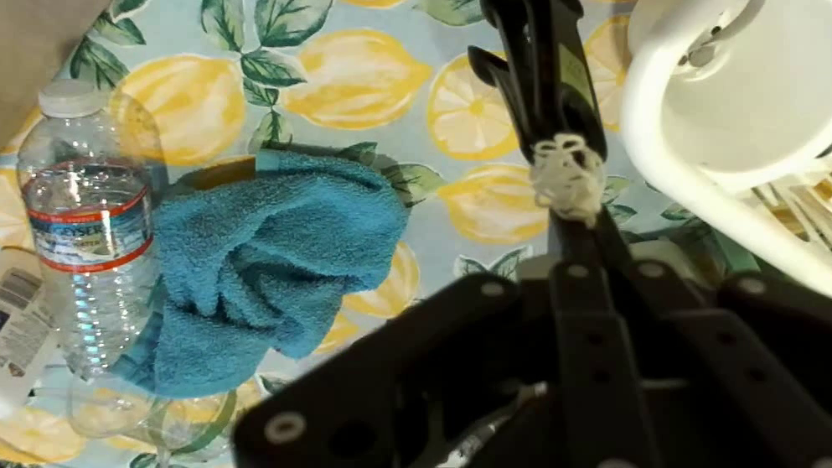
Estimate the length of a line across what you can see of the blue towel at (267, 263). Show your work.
Physical size: about 15.8 cm
Endpoints: (235, 386), (297, 153)
Size in pixels = sqrt((297 - 235)^2 + (386 - 153)^2) = 241 px
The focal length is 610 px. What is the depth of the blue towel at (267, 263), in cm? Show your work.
Depth = focal length * physical size / size in pixels = 610 * 15.8 / 241 = 40.0 cm
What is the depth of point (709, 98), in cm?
36.8
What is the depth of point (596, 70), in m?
0.39
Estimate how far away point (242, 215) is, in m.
0.36
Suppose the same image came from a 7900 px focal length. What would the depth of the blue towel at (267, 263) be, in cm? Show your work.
Depth = focal length * physical size / size in pixels = 7900 * 15.8 / 241 = 517.9 cm
